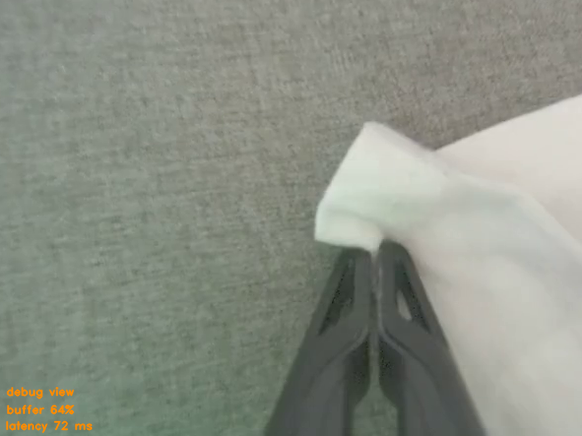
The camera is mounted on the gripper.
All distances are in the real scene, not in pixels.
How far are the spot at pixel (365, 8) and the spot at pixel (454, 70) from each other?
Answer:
29 mm
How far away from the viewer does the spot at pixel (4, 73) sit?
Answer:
127 mm
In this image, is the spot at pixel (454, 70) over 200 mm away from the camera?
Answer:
No
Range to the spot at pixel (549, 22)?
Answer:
122 mm
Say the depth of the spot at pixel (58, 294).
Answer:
122 mm
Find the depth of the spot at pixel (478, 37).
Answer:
123 mm
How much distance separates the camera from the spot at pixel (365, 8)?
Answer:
125 mm
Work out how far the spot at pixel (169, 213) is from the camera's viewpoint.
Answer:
123 mm
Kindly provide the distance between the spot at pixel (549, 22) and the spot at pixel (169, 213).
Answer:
113 mm
